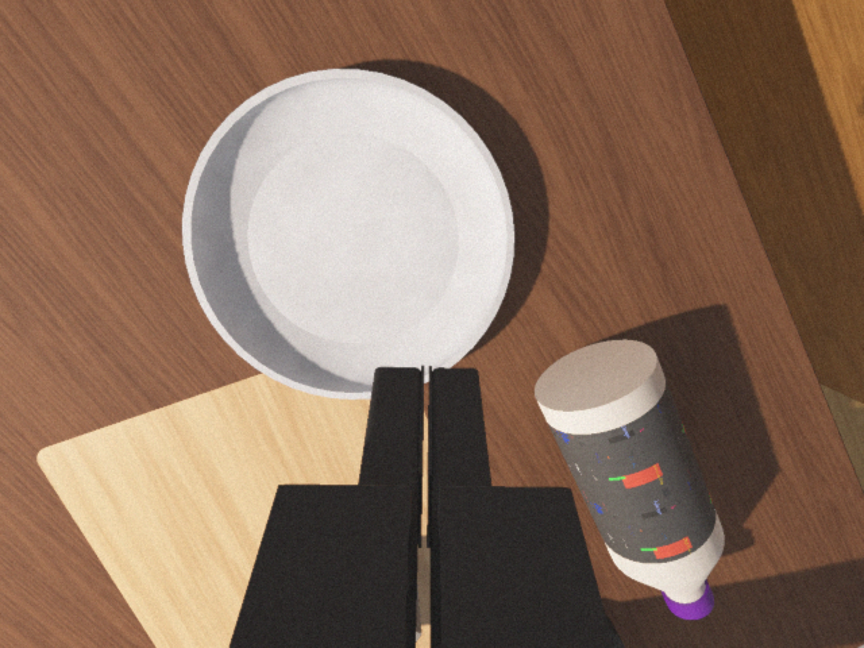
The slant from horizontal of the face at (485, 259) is 30 deg.
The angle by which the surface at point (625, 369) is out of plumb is 0 deg.
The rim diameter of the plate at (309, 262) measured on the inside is 16.5 cm.
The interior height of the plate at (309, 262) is 1.9 cm.
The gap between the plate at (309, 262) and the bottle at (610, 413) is 4.6 cm.
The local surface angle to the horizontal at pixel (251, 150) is 26 deg.
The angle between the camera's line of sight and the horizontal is 73 deg.
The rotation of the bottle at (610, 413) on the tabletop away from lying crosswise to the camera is 64 deg.
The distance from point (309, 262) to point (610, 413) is 18.1 cm.
